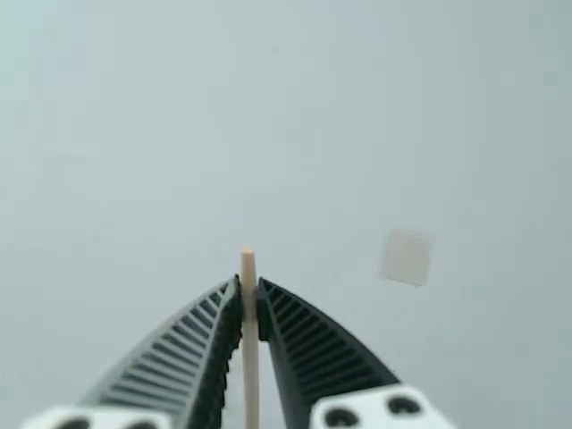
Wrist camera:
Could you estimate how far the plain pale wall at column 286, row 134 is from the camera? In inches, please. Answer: 16.7 inches.
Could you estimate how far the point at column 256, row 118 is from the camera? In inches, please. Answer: 16.6 inches.
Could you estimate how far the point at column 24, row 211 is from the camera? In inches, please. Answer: 16.1 inches.
